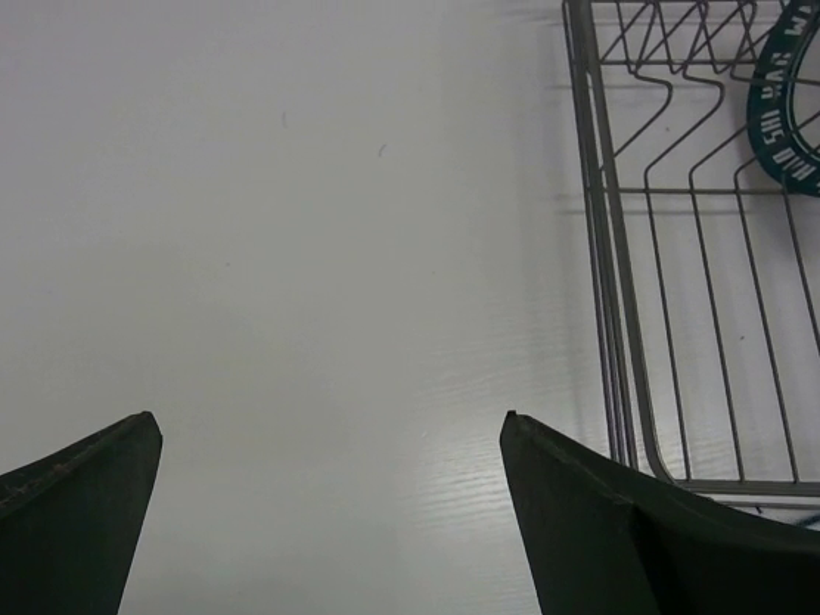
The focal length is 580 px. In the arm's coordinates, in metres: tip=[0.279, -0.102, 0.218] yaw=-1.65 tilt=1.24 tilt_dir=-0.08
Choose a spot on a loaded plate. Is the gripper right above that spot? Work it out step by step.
Loaded plate: pixel (788, 103)
Going straight down, the gripper lands at: (349, 512)
Error right in the picture ≈ 0.305 m
Error up in the picture ≈ 0.261 m
Picture right, in the arm's axes = (cos(yaw), sin(yaw)) = (cos(-1.65), sin(-1.65)) = (-0.079, -0.997)
Picture up, in the arm's axes = (-sin(yaw), cos(yaw)) = (0.997, -0.079)
Move = error right * picture right + error up * picture up = 0.305 * (-0.079, -0.997) + 0.261 * (0.997, -0.079) = (0.236, -0.325) m
New position = tip + move = (0.279, -0.102) + (0.236, -0.325) = (0.515, -0.427) m
Distance to move = sqrt(0.236^2 + (-0.325)^2) = 0.402 m
Lined up (within 0.02 m)? 0.402 >= 0.02, so no
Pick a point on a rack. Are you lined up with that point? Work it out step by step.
Rack: pixel (643, 295)
Going straight down, the gripper lands at: (349, 512)
Error right in the picture ≈ 0.200 m
Error up in the picture ≈ 0.136 m
Picture right, in the arm's axes = (cos(yaw), sin(yaw)) = (cos(-1.65), sin(-1.65)) = (-0.079, -0.997)
Picture up, in the arm's axes = (-sin(yaw), cos(yaw)) = (0.997, -0.079)
Move = error right * picture right + error up * picture up = 0.200 * (-0.079, -0.997) + 0.136 * (0.997, -0.079) = (0.120, -0.210) m
New position = tip + move = (0.279, -0.102) + (0.120, -0.210) = (0.399, -0.312) m
Distance to move = sqrt(0.120^2 + (-0.210)^2) = 0.242 m
Lined up (within 0.02 m)? 0.242 >= 0.02, so no
